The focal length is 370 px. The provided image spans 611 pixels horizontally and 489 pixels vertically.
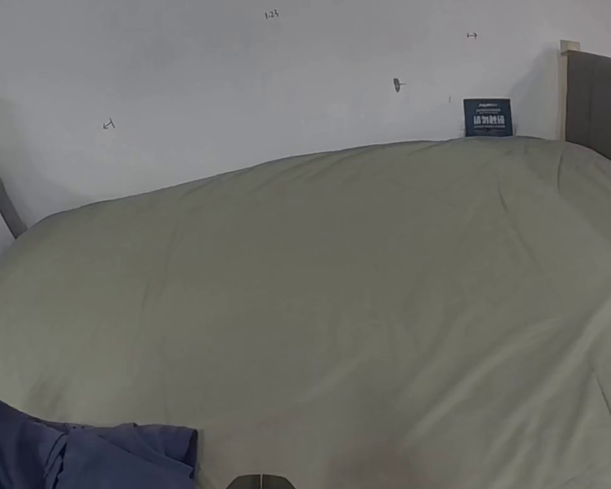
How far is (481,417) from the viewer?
30.7 centimetres

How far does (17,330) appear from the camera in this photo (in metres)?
0.57

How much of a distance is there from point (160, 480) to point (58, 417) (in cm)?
23.3

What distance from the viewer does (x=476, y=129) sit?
3.787 ft

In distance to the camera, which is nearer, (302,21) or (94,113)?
(302,21)

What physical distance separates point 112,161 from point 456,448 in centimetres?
136.9

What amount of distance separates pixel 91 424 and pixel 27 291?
21.78 inches

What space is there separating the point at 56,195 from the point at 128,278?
0.97m

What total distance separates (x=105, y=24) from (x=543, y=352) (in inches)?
55.92

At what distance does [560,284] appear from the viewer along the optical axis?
1.470ft

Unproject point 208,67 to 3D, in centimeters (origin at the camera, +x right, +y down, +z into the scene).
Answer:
(-29.0, -58.2, 108.3)

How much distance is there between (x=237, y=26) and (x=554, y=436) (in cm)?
122.3

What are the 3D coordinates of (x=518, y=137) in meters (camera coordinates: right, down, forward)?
(0.707, -0.383, 1.083)

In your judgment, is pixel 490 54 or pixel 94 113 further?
pixel 94 113

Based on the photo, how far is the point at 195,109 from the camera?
114.7 centimetres

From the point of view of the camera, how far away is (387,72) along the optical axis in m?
1.09

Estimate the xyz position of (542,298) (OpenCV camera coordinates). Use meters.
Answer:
(0.323, 0.057, 0.431)

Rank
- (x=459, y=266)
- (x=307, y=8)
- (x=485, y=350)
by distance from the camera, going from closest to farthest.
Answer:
1. (x=485, y=350)
2. (x=459, y=266)
3. (x=307, y=8)

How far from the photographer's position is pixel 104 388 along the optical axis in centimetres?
41.1

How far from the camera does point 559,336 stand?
0.37 meters

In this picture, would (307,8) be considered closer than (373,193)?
No

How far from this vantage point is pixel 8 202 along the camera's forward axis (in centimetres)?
129.2

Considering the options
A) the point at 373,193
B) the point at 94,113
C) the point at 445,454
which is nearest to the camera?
the point at 445,454
